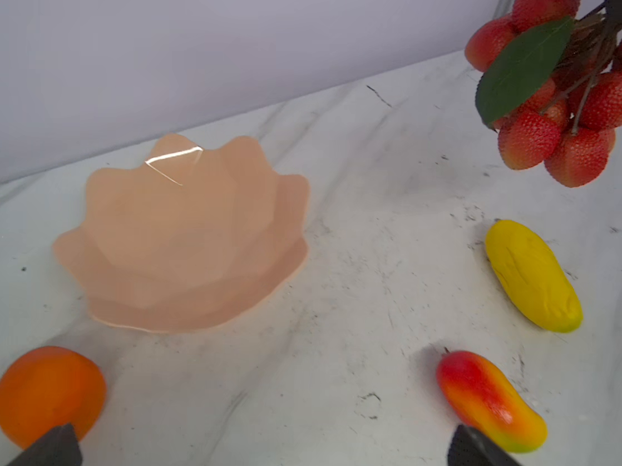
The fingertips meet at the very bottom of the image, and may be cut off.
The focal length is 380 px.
Q1. hmm, the mango at [522, 259]... left of my hand or right?
A1. Right

Q2. In which direction and by how much should the end effector translate sideways to align with the orange?
A2. 0.156 m to the left

Q3. State whether the fruit bowl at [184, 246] appears left or right of the gripper.
A3. Left

Q4. If the end effector travels 0.1 m straight along where it's pointed, does it stop short of the leaf? Write 1 for yes and 0 for no.
A4. 1

